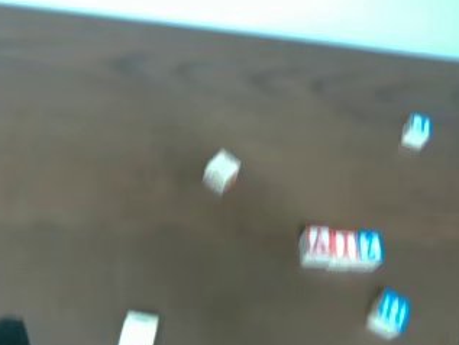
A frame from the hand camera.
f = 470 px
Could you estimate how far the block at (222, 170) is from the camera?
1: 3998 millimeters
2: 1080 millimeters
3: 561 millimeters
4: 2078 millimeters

3

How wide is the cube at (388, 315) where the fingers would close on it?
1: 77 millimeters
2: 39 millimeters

2

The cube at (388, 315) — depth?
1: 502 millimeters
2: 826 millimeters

1

